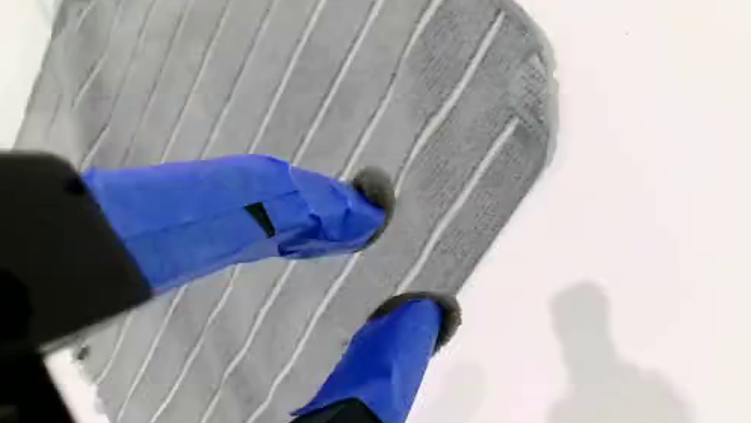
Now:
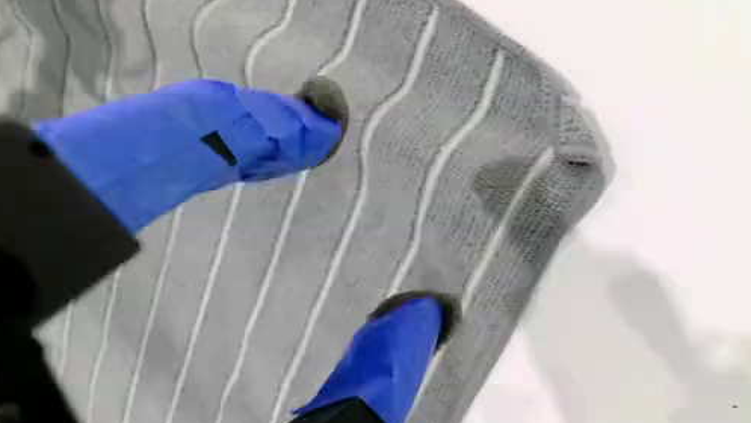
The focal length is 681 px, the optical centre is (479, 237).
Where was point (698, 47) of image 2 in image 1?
[716, 157]
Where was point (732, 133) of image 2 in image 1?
[726, 241]
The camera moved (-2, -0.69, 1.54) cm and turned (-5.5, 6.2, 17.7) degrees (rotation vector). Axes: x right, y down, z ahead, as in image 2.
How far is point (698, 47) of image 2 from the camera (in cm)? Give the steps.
In image 1: (716, 157)
Lens distortion: small
Corrected for the turn = (716, 157) rotated by (5.5, -6.2, -17.7) degrees = (596, 37)
Parallax in x = 596 - 698 = -102 px
Pixels from centre = 596 - 479 = 117 px
Depth = (focal length · move right - pixels from centre · move ahead) / parallax = (681 · (-2) - 117 · 1.54) / (-102) = (-1362 - 180.18) / (-102) = -1542.18 / (-102) = 15.1 cm
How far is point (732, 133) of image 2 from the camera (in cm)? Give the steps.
In image 1: (726, 241)
Lens distortion: small
Corrected for the turn = (726, 241) rotated by (5.5, -6.2, -17.7) degrees = (628, 115)
Parallax in x = 628 - 732 = -104 px
Pixels from centre = 628 - 479 = 149 px
Depth = (focal length · move right - pixels from centre · move ahead) / parallax = (681 · (-2) - 149 · 1.54) / (-104) = (-1362 - 229.46) / (-104) = -1591.46 / (-104) = 15.3 cm
